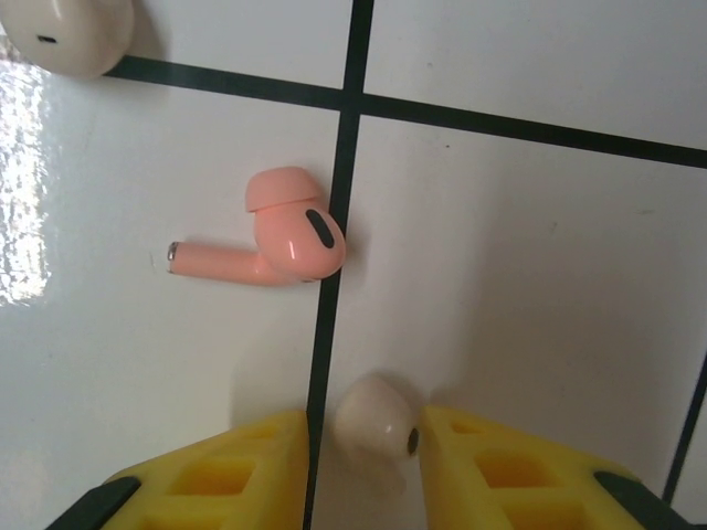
Input: Jaw opening for the glossy cream plastic earbud at column 377, row 435?
Output: 2.1 centimetres.
Input: Give me the depth of the glossy cream plastic earbud at column 377, row 435.
Output: 9.8 centimetres.
Input: The pink earbud at column 298, row 236 is how far from the camera?
Output: 7.4 centimetres.
